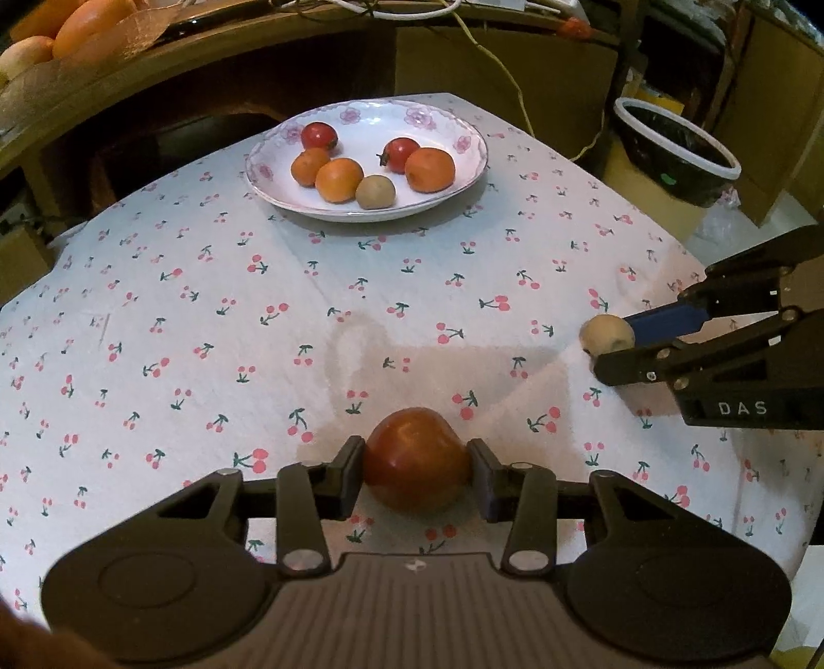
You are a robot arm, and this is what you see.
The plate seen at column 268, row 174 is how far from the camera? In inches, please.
The plate seen at column 268, row 174 sits 9.9 in from the camera.
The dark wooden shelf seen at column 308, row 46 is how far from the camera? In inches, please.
The dark wooden shelf seen at column 308, row 46 sits 13.7 in from the camera.
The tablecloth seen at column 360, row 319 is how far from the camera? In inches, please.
The tablecloth seen at column 360, row 319 sits 8.2 in from the camera.
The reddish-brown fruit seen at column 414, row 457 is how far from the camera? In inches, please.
The reddish-brown fruit seen at column 414, row 457 sits 5.2 in from the camera.
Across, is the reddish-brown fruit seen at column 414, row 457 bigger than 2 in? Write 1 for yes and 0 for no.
0
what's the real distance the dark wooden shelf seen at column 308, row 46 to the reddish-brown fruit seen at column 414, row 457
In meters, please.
The distance separating the dark wooden shelf seen at column 308, row 46 and the reddish-brown fruit seen at column 414, row 457 is roughly 0.491 m.
